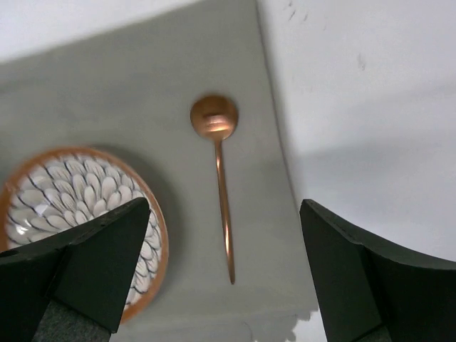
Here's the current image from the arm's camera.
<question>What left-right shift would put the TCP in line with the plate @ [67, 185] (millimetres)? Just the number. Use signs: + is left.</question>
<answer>190</answer>
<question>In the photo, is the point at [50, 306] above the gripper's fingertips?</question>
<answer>no</answer>
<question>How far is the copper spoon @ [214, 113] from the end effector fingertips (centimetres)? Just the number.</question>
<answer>15.7</answer>
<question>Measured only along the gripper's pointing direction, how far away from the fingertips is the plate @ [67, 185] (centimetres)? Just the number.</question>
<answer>11.1</answer>
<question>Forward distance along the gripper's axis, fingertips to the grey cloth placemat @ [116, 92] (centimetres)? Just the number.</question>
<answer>18.8</answer>
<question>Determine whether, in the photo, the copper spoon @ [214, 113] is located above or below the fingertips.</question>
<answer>above</answer>
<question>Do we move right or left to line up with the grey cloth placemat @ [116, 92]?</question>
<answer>left</answer>
